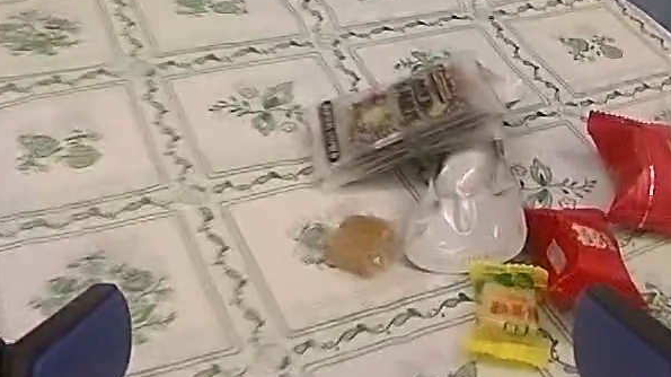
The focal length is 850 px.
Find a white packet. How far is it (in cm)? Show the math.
Position in the image: (467, 221)
Edges: (407, 226), (521, 195)
Span in the image = sqrt((521 - 407)**2 + (226 - 195)**2) = 118 px
Real span ~ 4.8 cm
Distance = focal length * real span / span in the image = 850 * 4.8 / 118 = 34.6 cm
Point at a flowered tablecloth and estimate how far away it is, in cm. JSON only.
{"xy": [16, 159], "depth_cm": 35.0}
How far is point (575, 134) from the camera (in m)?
0.419
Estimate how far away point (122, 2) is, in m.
0.450
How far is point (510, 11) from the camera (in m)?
0.502
